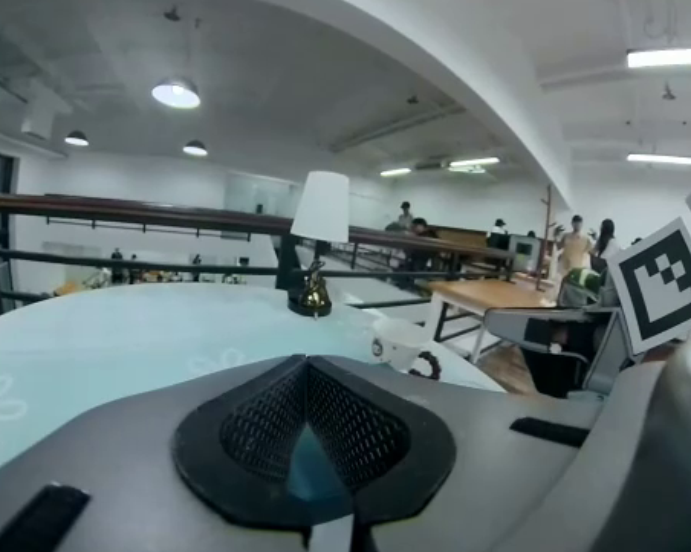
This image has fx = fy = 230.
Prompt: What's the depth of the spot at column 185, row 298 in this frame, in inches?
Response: 19.9

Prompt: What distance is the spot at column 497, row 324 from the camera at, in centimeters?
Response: 18.4

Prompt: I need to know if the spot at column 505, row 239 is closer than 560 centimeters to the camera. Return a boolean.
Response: True

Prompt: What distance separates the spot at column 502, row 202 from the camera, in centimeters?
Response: 509.4

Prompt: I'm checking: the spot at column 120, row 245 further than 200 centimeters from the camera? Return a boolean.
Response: True

